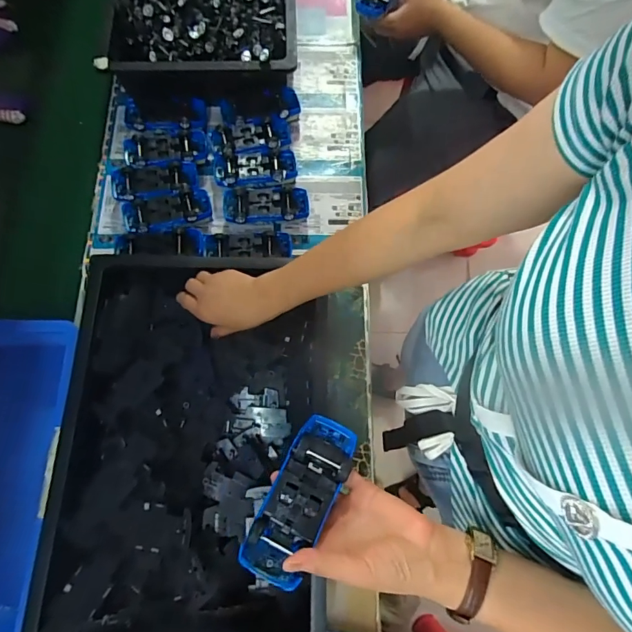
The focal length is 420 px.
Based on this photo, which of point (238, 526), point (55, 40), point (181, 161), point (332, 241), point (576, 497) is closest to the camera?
point (576, 497)

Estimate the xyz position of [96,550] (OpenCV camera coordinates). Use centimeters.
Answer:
(-24.8, 26.5, 47.5)

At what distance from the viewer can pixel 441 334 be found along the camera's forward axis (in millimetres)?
425

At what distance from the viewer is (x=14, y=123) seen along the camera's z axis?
74.5 centimetres

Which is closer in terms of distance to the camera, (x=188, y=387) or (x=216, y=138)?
(x=188, y=387)

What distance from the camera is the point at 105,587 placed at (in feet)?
1.501

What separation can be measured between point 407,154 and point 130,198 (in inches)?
21.53

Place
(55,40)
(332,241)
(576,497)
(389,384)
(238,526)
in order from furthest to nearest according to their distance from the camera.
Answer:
(389,384), (55,40), (238,526), (332,241), (576,497)

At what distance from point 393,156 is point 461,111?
0.495 feet

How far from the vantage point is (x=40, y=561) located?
47.5 centimetres

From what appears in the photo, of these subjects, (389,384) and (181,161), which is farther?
(389,384)

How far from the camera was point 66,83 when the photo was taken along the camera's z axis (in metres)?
0.765

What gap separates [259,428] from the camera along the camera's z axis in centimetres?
55.5

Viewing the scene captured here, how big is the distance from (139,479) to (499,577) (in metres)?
0.379

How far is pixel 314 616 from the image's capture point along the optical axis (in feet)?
1.471

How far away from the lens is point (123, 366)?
55.3cm

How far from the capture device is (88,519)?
487 millimetres

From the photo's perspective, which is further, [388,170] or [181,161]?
[388,170]

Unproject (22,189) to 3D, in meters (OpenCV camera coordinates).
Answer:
(-0.508, -0.219, 0.730)

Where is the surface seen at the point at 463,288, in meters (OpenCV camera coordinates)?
(0.157, -0.030, 0.448)

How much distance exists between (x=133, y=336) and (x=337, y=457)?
34.8 cm

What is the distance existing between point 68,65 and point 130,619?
0.892 metres

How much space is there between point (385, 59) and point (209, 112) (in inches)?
14.45
